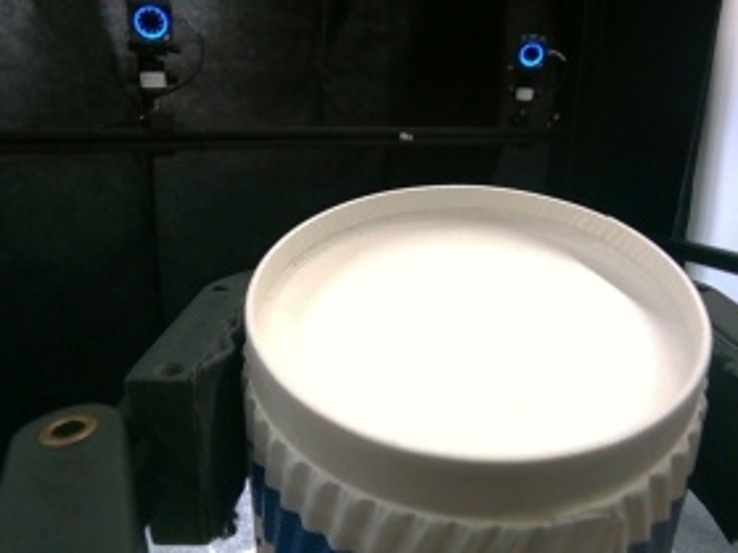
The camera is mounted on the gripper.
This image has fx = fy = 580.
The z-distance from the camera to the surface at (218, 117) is 1153 mm.
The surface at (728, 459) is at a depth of 73 mm.
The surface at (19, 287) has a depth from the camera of 1090 mm.
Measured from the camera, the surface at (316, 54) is 1207 mm away.
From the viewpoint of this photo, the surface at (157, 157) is 1159 mm away.
